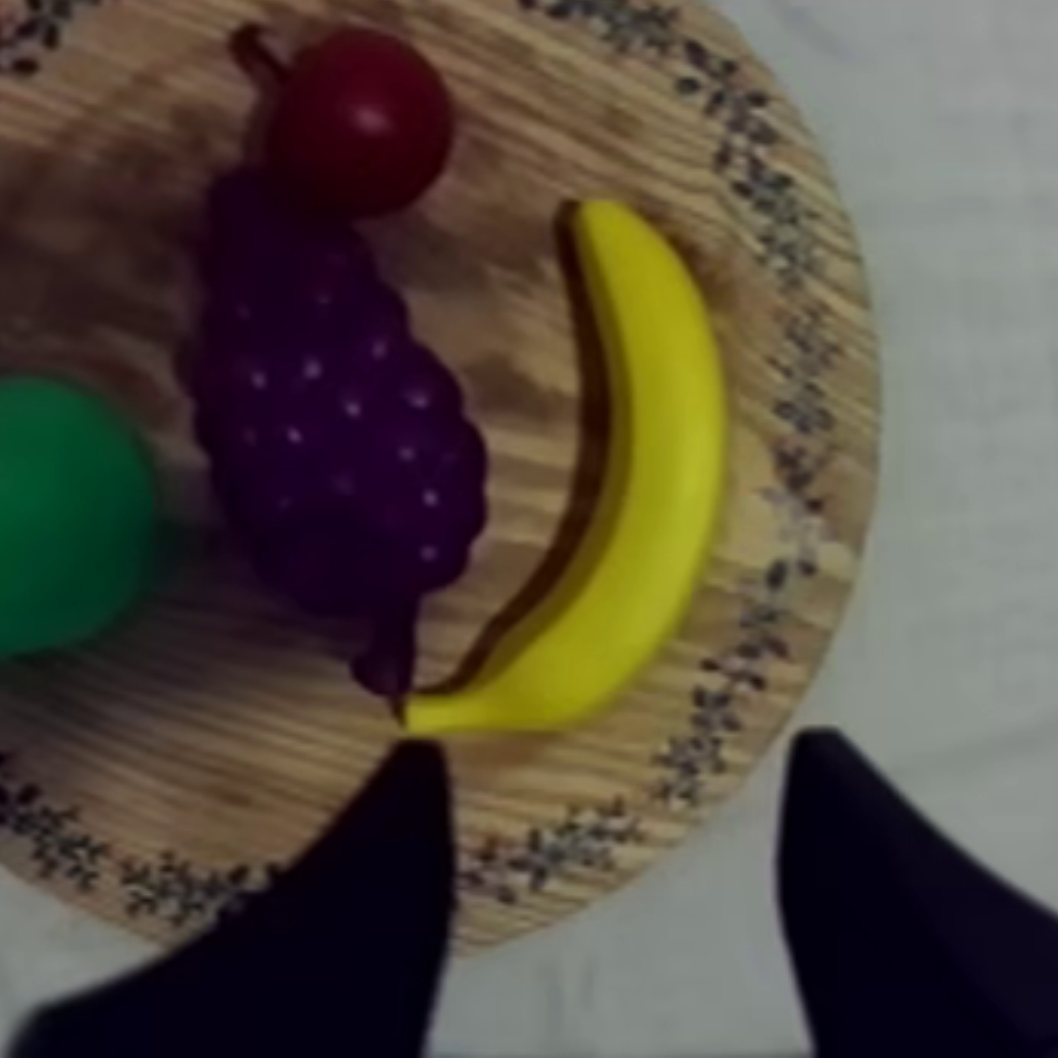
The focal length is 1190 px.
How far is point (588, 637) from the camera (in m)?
0.32
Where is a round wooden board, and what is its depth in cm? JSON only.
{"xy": [178, 674], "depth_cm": 32.3}
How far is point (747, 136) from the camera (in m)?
0.34
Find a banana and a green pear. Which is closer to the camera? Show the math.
Banana: at (622, 493), depth ≈ 31.9 cm
Green pear: at (29, 518), depth ≈ 25.4 cm
Depths: 25.4 < 31.9
Closer: green pear
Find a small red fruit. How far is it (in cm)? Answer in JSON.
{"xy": [365, 117], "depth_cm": 27.6}
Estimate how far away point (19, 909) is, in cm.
31.7
